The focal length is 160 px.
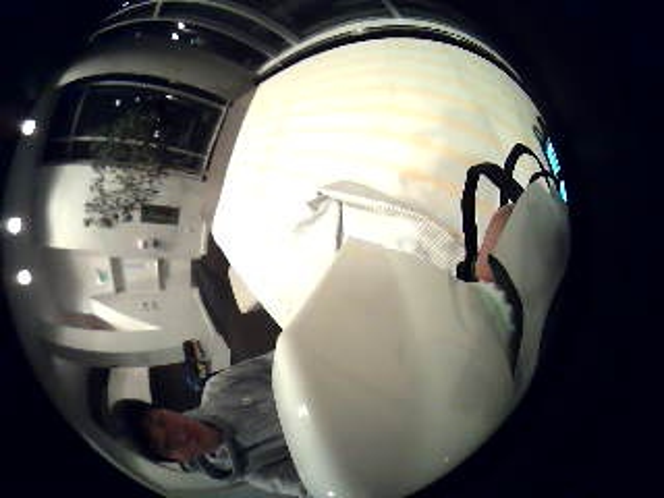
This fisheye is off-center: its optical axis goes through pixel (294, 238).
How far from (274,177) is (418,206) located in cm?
38.8

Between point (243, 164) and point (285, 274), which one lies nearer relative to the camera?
point (285, 274)

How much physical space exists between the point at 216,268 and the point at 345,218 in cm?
278.6

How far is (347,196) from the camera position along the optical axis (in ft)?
0.800

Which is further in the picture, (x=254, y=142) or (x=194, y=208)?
(x=194, y=208)

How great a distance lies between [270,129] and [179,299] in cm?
422.4

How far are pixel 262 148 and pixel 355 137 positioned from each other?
0.379m

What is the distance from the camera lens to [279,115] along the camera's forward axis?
48.9 cm

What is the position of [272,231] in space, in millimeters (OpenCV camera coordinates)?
(-62, -19, 462)

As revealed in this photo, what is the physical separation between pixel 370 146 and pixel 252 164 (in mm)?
463

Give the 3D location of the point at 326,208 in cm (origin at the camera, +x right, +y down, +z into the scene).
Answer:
(6.3, -5.8, 30.9)

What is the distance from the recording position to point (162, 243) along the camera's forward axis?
2470 mm

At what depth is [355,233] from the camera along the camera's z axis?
269 millimetres

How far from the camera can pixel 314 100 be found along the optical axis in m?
0.372

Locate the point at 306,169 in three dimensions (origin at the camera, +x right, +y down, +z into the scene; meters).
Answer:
(0.029, -0.173, 0.383)

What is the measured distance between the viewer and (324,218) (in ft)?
1.032

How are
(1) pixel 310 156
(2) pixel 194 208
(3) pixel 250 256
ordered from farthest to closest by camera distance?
(2) pixel 194 208, (3) pixel 250 256, (1) pixel 310 156

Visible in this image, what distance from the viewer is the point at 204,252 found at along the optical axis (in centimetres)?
305.0

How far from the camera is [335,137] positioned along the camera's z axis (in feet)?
1.061

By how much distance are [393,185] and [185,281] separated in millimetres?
4161

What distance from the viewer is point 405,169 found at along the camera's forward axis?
22.4 cm

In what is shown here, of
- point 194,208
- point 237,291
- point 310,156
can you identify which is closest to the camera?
point 310,156

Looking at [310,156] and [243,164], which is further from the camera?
[243,164]
